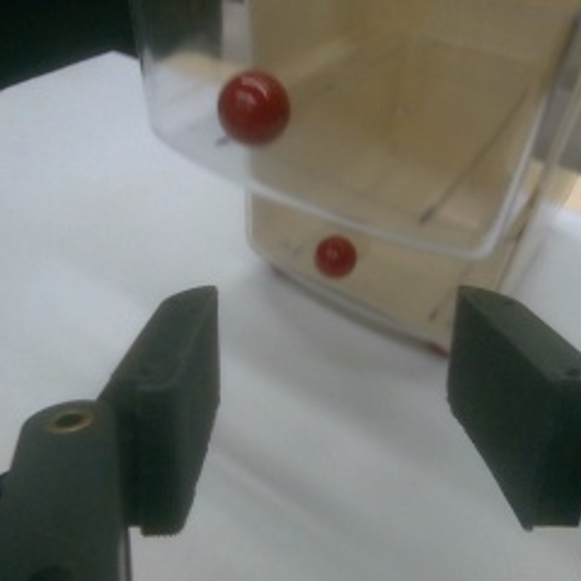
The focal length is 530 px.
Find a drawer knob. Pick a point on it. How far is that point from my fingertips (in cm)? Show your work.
Where the fingertips would meet: pixel (331, 321), depth ~ 11.2 cm
Drawer knob: pixel (335, 255), depth ~ 20.8 cm
Ahead = object depth - fingertip depth = 20.8 - 11.2 = 9.6 cm
Right of the fingertips ~ 0.9 cm
Down from the fingertips ~ -2.0 cm
Distance = sqrt(ahead**2 + right**2 + down**2) = sqrt(9.6**2 + 0.9**2 + (-2.0)**2) = 9.8 cm
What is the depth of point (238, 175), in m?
0.147
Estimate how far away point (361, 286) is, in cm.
23.7
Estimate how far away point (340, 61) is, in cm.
11.3
